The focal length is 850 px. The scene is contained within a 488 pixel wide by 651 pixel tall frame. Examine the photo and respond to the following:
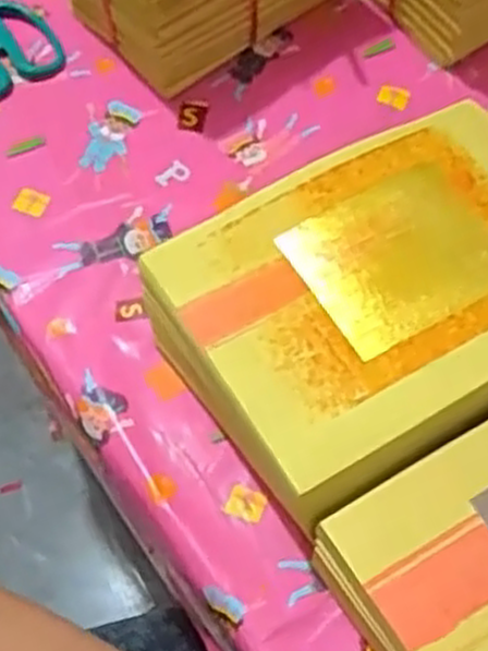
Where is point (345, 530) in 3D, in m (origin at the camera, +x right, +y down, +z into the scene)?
(0.049, 0.099, 0.403)

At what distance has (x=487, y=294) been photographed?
1.478 ft

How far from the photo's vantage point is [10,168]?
23.04 inches

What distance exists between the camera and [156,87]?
0.60 metres

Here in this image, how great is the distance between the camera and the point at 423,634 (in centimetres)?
37.7

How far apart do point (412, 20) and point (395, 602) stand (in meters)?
0.42

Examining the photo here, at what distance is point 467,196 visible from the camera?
484mm

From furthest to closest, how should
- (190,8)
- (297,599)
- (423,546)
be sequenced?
(190,8), (297,599), (423,546)

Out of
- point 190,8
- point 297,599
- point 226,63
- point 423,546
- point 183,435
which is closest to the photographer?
point 423,546

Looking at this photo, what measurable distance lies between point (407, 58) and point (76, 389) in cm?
33.7

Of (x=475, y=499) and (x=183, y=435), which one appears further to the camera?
(x=183, y=435)

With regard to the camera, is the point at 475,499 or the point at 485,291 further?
the point at 485,291

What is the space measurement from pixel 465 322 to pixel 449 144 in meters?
0.12

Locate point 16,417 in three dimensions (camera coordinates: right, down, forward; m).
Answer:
(-0.343, 0.142, 1.299)

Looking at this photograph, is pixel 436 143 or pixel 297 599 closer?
pixel 297 599

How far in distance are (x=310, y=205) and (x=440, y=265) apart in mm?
78

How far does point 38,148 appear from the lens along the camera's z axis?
0.59 m

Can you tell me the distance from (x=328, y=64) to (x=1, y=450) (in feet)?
2.84

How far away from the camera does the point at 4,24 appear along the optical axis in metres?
0.64

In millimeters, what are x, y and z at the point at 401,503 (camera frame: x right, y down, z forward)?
(77, 87, 409)

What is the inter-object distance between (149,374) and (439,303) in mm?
177

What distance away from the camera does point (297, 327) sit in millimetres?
442

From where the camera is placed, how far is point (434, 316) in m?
0.44
